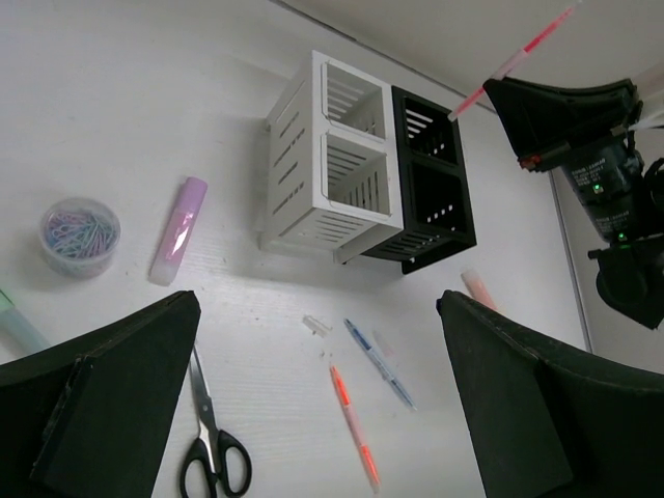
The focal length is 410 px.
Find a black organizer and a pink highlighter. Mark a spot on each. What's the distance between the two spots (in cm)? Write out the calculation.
Black organizer: at (425, 230), depth ≈ 43.5 cm
Pink highlighter: at (192, 192), depth ≈ 43.4 cm
Difference in the image plane ≈ 25.3 cm
Depth difference = 43.5 - 43.4 = 0.1 cm
Distance = sqrt(difference in the image plane^2 + depth difference^2) = sqrt(25.3^2 + 0.1^2) = 25.3 cm
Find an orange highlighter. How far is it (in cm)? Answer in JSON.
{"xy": [351, 415], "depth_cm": 45.8}
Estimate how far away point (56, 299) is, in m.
0.36
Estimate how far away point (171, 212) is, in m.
0.43
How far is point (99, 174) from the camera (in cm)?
40.6
